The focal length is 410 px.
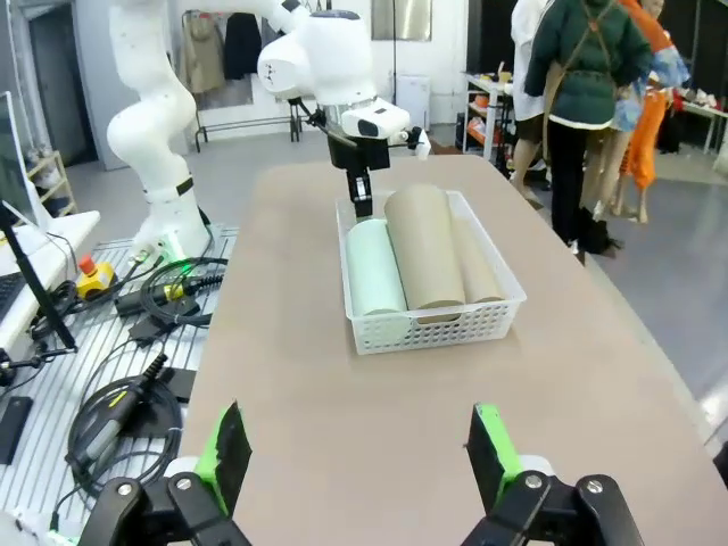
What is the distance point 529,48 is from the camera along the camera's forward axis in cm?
172.2

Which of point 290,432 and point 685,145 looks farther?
point 685,145

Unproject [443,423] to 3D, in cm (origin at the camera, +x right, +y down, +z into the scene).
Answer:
(8.1, 14.3, 41.7)

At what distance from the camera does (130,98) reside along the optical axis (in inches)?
125.14

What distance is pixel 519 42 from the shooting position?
1766 mm

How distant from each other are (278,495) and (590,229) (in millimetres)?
2360

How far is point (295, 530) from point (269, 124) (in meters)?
4.104

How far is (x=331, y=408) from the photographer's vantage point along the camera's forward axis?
1.432 ft

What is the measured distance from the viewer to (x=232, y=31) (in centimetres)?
313.1

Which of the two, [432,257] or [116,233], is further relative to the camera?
[116,233]

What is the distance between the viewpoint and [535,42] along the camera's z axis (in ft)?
5.041

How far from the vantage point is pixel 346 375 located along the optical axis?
1.552 ft

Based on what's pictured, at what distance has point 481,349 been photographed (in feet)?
1.639

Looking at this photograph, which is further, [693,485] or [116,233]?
[116,233]

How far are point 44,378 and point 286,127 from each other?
12.270 ft

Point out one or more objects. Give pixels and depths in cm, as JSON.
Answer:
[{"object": "mint cup", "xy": [377, 269], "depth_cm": 49.6}, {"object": "basket", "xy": [432, 328], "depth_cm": 47.4}]

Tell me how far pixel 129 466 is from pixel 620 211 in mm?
3099

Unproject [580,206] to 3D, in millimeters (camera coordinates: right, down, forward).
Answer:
(1230, -477, 2122)
